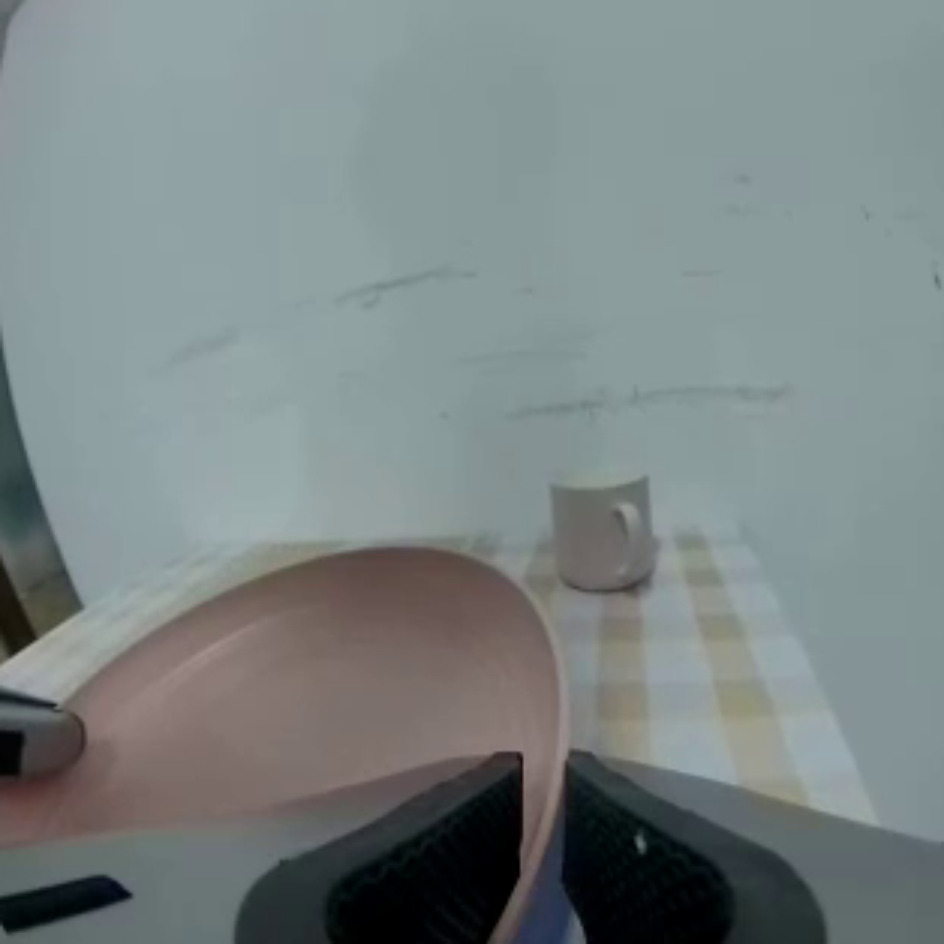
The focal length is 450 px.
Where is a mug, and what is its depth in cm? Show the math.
Pixel: (602, 521)
Opposite edges: (600, 480), (606, 588)
Span in the image = √((606 - 600)² + (588 - 480)²) = 108 px
True span ≈ 8.8 cm
Distance = focal length × true span / span in the image = 450 × 8.8 / 108 = 36.7 cm
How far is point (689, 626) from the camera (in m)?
0.31
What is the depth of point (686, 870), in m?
0.06
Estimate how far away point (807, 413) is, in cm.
40.3
